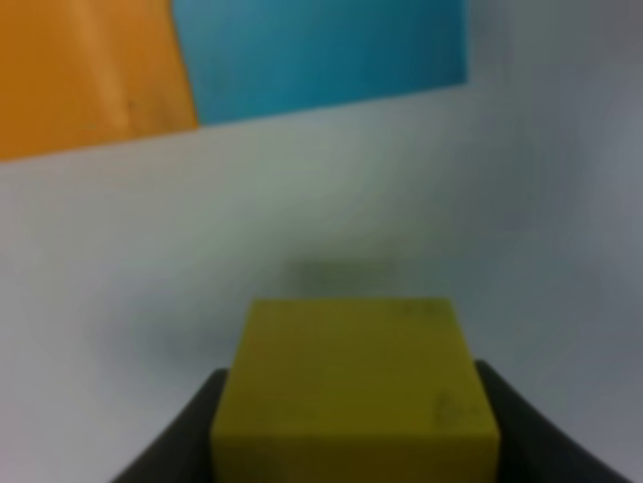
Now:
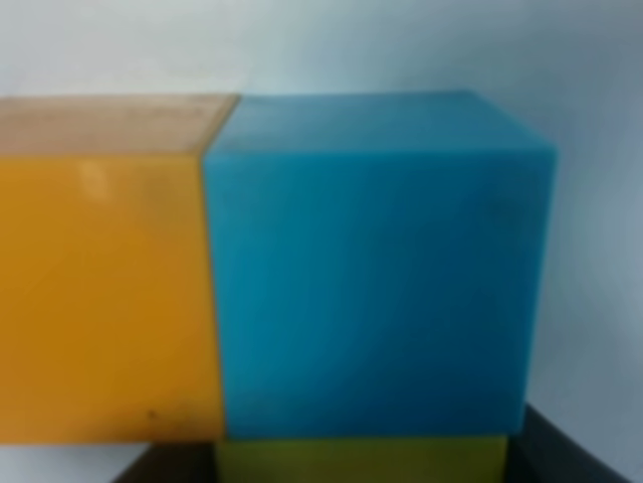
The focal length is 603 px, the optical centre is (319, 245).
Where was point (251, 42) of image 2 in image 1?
out of view
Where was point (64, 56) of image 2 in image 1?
out of view
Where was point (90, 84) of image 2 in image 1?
out of view
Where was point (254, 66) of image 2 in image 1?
out of view
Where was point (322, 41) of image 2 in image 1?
out of view
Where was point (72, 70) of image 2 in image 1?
out of view
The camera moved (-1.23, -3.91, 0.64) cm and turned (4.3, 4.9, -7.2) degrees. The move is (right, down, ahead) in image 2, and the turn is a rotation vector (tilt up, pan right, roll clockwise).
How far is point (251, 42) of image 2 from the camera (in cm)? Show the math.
Match in image 1: out of view, so can't triangulate
Estimated depth ≈ 10.3 cm
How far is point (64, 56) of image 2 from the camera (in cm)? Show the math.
Match in image 1: out of view, so can't triangulate
Estimated depth ≈ 10.2 cm
